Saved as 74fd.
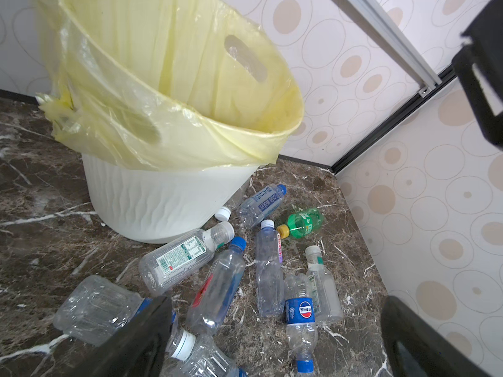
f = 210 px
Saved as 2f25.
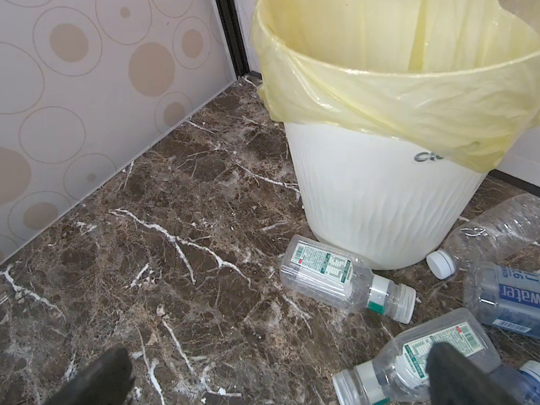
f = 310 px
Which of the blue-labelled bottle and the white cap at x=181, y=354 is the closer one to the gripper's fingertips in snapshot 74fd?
The white cap.

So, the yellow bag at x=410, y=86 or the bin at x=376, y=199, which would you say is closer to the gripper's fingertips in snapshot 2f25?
The yellow bag.

